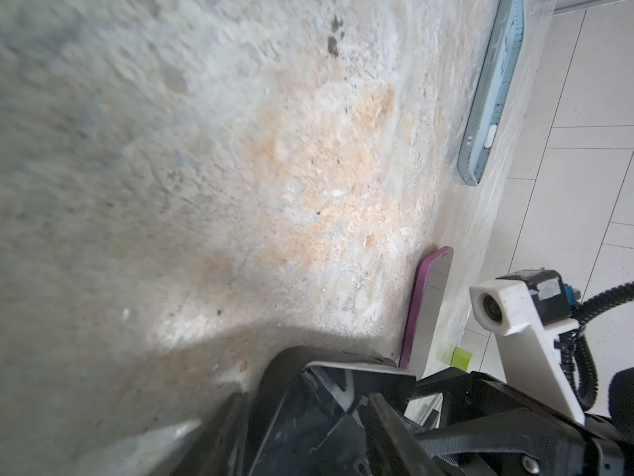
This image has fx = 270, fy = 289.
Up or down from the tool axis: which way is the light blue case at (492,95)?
Shift up.

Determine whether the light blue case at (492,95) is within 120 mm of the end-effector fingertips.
Nope

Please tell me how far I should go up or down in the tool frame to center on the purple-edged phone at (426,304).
The gripper should go 56 mm down.

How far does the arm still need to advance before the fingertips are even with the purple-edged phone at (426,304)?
Still 130 mm.

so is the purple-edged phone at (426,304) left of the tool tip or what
Nope

